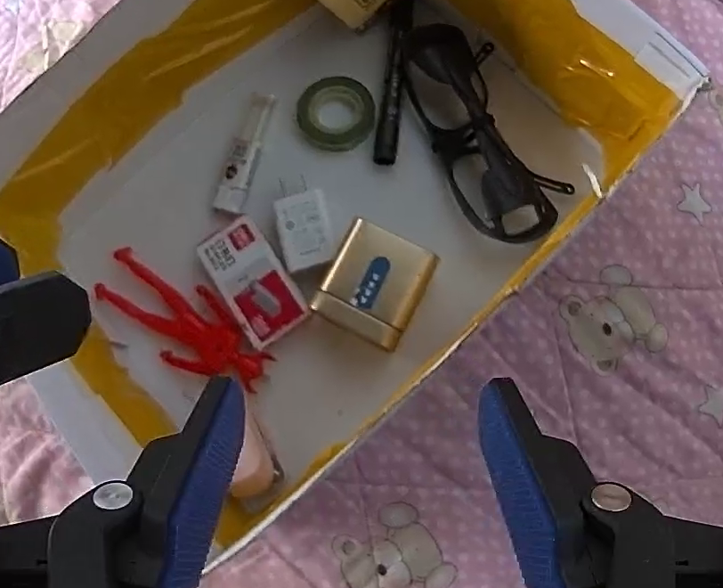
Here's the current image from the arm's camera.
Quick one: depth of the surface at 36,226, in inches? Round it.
That's 11 inches.
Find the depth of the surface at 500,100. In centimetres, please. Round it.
Approximately 33 centimetres.
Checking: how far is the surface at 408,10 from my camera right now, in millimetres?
Its depth is about 331 millimetres.
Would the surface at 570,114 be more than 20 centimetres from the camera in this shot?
yes
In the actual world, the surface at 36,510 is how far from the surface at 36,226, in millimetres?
Looks like 184 millimetres.
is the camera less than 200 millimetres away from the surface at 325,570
no
